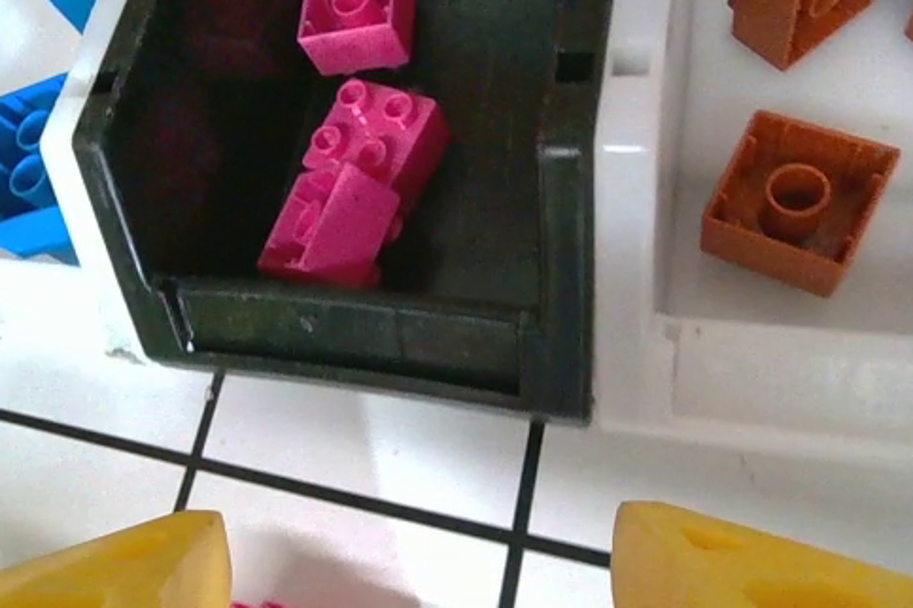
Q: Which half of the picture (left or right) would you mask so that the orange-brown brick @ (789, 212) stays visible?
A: left
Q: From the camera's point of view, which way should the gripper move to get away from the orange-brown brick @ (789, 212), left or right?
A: left
